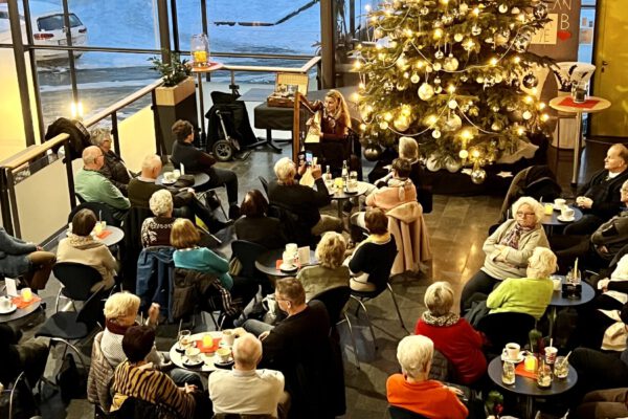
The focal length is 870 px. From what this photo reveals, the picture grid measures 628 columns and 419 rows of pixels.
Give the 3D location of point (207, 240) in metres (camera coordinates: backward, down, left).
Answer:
(-8.72, 0.31, 1.06)

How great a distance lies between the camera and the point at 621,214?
7.31 meters

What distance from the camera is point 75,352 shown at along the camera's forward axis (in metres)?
6.87

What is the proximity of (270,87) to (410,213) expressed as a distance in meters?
5.58

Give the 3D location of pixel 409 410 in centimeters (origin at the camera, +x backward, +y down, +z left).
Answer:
(-470, 108, -52)

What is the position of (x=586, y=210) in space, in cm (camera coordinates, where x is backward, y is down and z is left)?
(-805, 0, -251)

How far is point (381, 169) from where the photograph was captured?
9.53 metres

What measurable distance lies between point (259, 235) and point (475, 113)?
345 centimetres

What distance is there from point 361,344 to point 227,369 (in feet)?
6.01

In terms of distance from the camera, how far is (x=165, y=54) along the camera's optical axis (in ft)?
41.2

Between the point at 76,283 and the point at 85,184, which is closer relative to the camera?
the point at 76,283

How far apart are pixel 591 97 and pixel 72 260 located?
6562 mm

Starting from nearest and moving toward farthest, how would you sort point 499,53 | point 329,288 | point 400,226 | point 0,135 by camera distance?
point 329,288 < point 400,226 < point 499,53 < point 0,135

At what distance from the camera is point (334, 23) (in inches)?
502

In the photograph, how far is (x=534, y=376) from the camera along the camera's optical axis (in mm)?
5207

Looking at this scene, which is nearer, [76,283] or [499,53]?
[76,283]

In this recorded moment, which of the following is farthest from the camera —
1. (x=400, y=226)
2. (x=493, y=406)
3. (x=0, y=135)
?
(x=0, y=135)

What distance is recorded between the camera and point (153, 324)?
5719mm

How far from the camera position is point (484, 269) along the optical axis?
23.0 feet

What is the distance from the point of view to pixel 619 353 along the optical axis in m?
5.60

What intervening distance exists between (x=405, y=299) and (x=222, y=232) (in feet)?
7.98

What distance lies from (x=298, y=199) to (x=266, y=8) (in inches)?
1084

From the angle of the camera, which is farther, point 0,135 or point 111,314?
point 0,135
